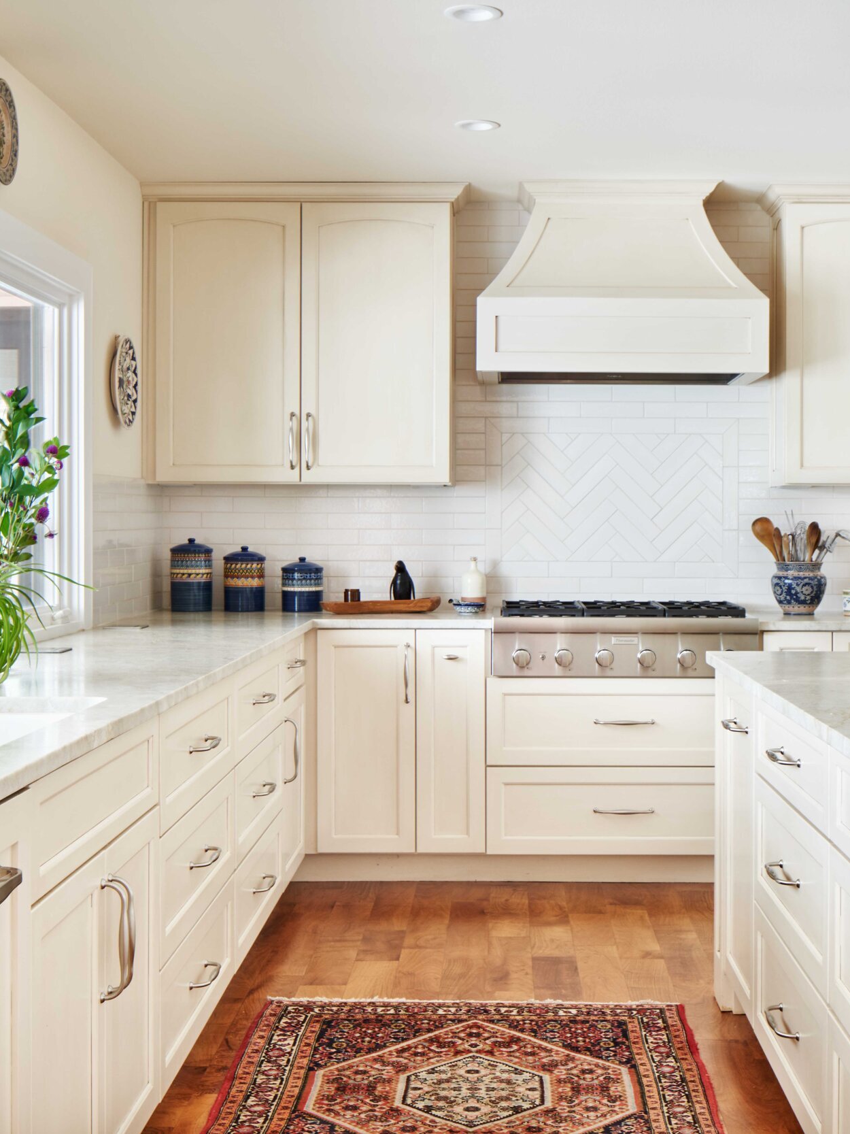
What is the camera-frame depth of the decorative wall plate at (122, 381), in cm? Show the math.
Edges: (124, 335), (124, 427)
Real span across the view ≈ 30.8 cm
Span in pixels = 427 - 335 = 92 px
Focal length ≈ 1150 px
Depth = focal length · real span / span in pixels = 1150 · 30.8 / 92 = 385.0 cm
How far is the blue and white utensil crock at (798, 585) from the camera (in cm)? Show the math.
Edges: (771, 587), (826, 587)
Real span across the view ≈ 19.8 cm
Span in pixels = 826 - 771 = 55 px
Depth = focal length · real span / span in pixels = 1150 · 19.8 / 55 = 414.0 cm
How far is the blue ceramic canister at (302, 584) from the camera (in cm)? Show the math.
Edges: (303, 556), (303, 612)
Real span across the view ≈ 20.4 cm
Span in pixels = 612 - 556 = 56 px
Depth = focal length · real span / span in pixels = 1150 · 20.4 / 56 = 418.9 cm
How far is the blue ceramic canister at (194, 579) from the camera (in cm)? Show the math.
Edges: (191, 537), (191, 612)
Real span across the view ≈ 27.2 cm
Span in pixels = 612 - 537 = 75 px
Depth = focal length · real span / span in pixels = 1150 · 27.2 / 75 = 417.1 cm
